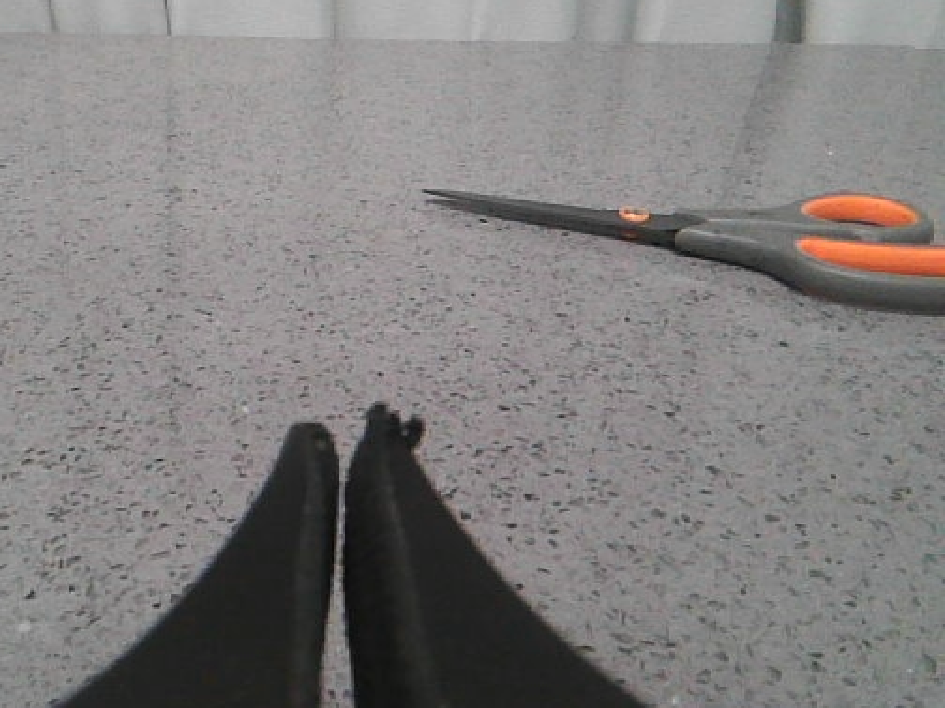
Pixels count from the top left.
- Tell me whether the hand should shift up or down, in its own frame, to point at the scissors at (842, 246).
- down
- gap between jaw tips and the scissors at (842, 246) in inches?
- 10.4 inches
